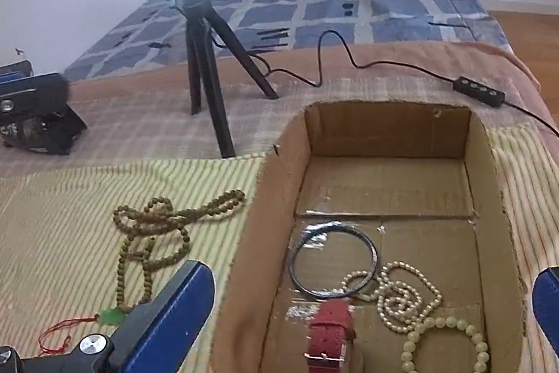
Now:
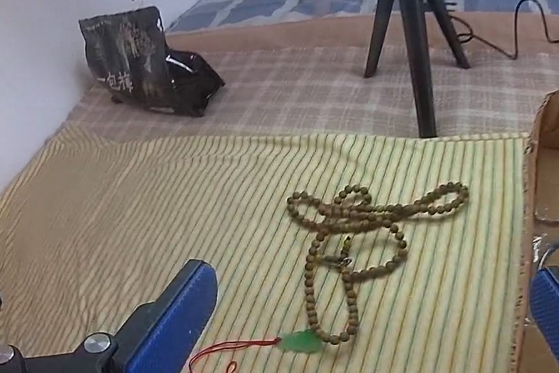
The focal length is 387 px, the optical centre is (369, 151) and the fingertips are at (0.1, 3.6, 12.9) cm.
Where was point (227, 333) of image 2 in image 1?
[66, 314]
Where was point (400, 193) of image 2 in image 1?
[194, 201]
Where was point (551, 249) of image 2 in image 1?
[305, 238]
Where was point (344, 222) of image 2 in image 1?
[151, 227]
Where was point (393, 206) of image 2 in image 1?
[186, 211]
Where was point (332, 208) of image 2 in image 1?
[143, 216]
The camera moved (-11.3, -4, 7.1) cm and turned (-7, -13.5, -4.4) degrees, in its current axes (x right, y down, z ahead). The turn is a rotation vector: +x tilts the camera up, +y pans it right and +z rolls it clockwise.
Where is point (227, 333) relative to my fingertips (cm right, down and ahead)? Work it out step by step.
In image 1: (66, 314)
Lens distortion: too large to triangulate
Depth ≈ 25.0 cm
Right of the camera ≈ -10.5 cm
Down from the camera ≈ 13.5 cm
Offset = (right, down, depth) - fingertips = (-10.5, 13.5, 25.0) - (0.1, 3.6, 12.9) = (-10.6, 9.9, 12.1) cm
Is that point where the fingertips would close? no
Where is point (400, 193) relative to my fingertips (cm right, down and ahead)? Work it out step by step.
In image 1: (194, 201)
Lens distortion: too large to triangulate
Depth ≈ 31.7 cm
Right of the camera = (x - centre x) * depth / focal length = (400 - 369) * 31.7 / 387 = 2.5 cm
Down from the camera = (y - centre y) * depth / focal length = (193 - 151) * 31.7 / 387 = 3.4 cm
Offset = (right, down, depth) - fingertips = (2.5, 3.4, 31.7) - (0.1, 3.6, 12.9) = (2.4, -0.2, 18.8) cm
Is that point where the fingertips would close? no
